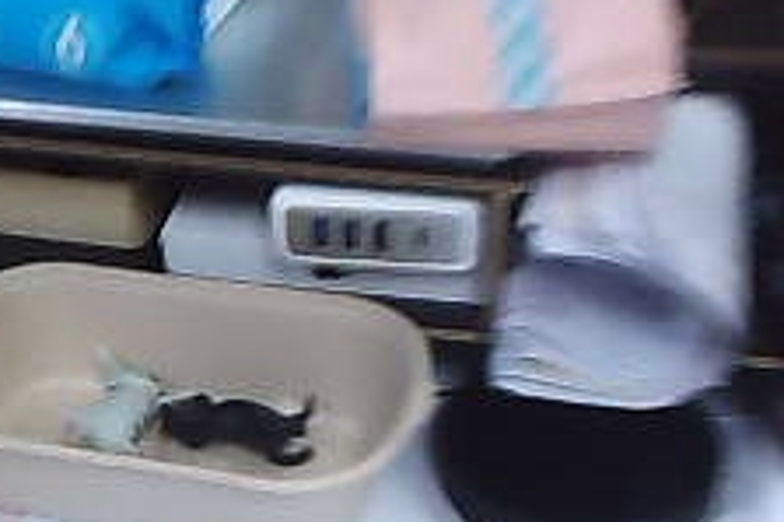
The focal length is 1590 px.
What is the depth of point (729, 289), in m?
0.526
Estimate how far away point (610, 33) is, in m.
0.539
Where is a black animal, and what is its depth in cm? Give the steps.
Position in the image: (197, 418)
Endpoints: (158, 423), (304, 433)
Size in the image = sqrt((304 - 158)^2 + (433 - 423)^2) = 146 px
True size: about 5.6 cm
Distance from the camera = focal length * true size / size in the image = 1590 * 5.6 / 146 = 61.0 cm
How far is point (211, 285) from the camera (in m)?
0.614
